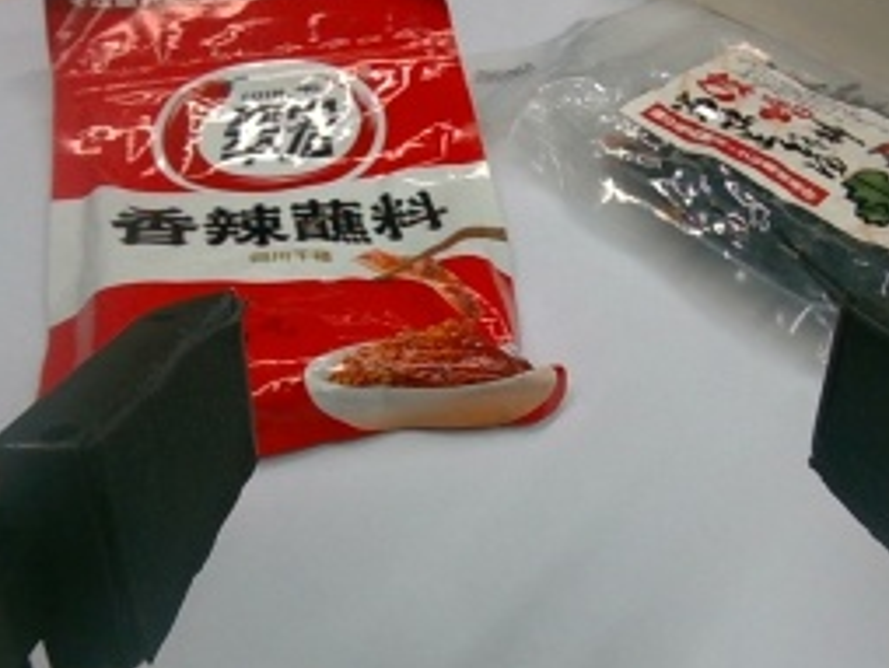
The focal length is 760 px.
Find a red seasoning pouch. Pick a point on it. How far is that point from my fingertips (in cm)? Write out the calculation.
Where the fingertips would meet: pixel (520, 338), depth ≈ 10.8 cm
Red seasoning pouch: pixel (271, 176), depth ≈ 28.2 cm
Ahead = object depth - fingertip depth = 28.2 - 10.8 = 17.4 cm
Right of the fingertips ≈ -8.5 cm
Down from the fingertips ≈ -6.8 cm
Total distance = sqrt(ahead^2 + right^2 + down^2) = sqrt(17.4^2 + (-8.5)^2 + (-6.8)^2) = 20.5 cm
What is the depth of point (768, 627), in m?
0.20
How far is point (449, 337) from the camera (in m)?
0.23
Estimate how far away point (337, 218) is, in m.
0.27
